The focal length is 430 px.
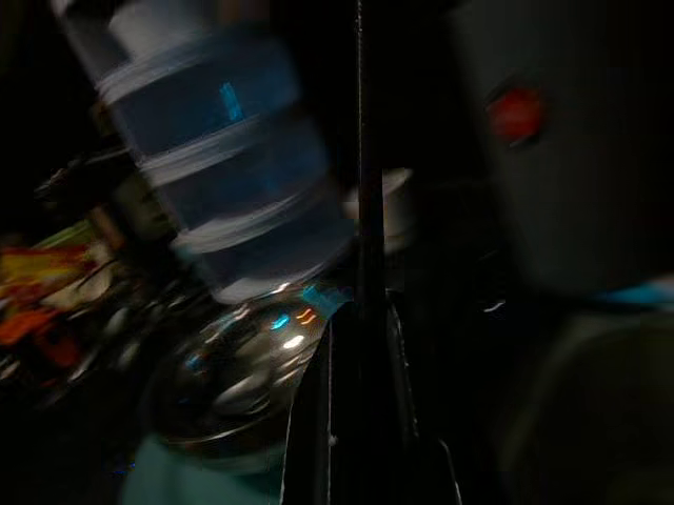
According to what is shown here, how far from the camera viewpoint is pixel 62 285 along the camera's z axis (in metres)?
1.008

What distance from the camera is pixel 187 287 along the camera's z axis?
820 mm

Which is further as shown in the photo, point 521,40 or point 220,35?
point 220,35

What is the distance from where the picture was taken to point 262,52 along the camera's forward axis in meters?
0.574

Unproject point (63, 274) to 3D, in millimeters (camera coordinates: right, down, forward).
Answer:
(-652, 64, 1006)

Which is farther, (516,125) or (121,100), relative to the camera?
(121,100)

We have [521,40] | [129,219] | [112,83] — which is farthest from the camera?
[129,219]

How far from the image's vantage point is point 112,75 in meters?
0.535

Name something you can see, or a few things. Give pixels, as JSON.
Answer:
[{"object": "stick", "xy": [359, 158]}]

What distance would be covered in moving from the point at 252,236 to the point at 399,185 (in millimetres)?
218

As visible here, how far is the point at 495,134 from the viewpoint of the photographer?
1.074 feet

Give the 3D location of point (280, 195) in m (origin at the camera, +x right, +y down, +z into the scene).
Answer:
(-0.078, -0.073, 0.596)

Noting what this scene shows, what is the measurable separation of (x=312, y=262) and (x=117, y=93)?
1.094ft

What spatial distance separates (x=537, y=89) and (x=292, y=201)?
1.242ft

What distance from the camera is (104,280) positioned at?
2.964ft

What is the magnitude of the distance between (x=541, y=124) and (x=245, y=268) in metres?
0.455

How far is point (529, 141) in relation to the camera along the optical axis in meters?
0.316

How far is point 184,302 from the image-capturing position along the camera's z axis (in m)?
0.779
